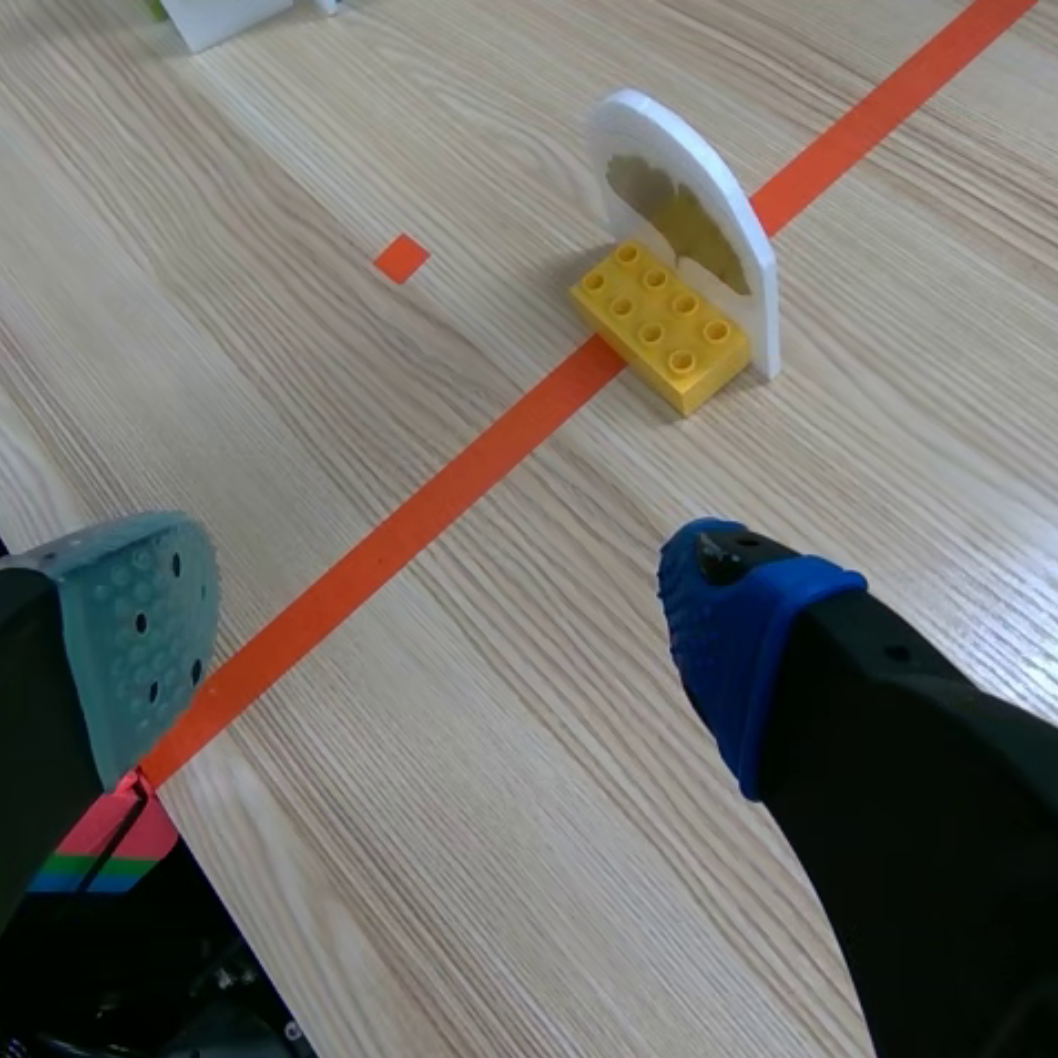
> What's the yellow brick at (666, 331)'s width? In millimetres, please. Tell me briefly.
33 millimetres
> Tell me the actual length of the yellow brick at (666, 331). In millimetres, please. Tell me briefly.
Around 65 millimetres, longest side.
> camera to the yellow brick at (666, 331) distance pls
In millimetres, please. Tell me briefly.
Maybe 312 millimetres.
